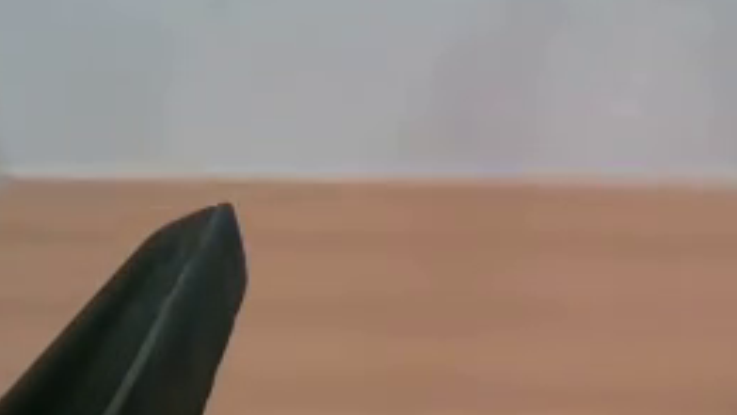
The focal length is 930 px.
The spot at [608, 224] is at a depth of 34.3in.
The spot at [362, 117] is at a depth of 38.4in.
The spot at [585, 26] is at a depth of 34.6in.
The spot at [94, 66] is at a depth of 39.2in.
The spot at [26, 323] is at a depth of 32.5in.
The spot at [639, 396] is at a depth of 26.2in.
